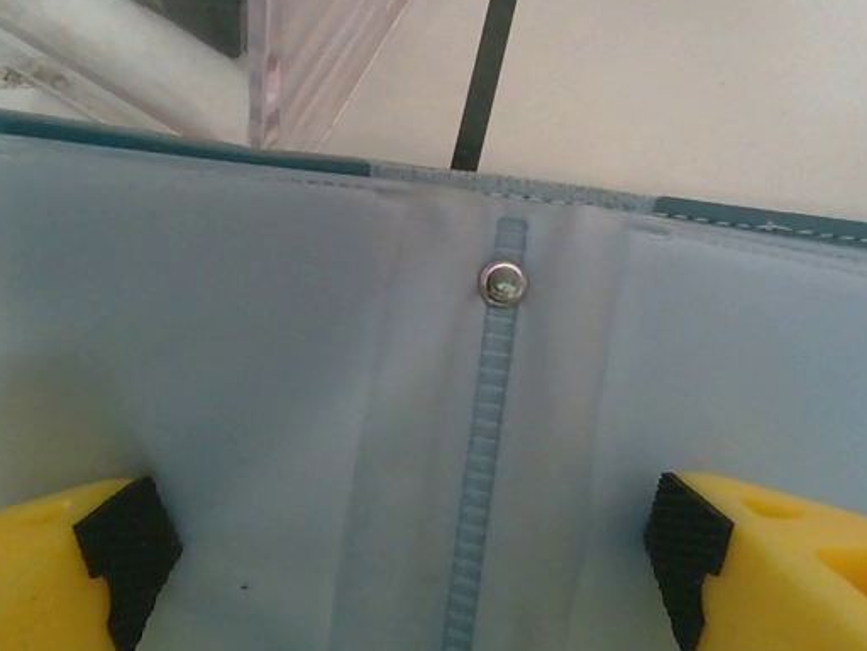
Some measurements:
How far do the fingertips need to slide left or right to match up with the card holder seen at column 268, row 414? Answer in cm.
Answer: left: 1.9 centimeters
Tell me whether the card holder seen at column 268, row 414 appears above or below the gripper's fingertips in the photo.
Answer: above
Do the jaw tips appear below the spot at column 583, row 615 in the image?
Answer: no
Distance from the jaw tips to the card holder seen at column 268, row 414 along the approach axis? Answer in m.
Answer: 0.007 meters
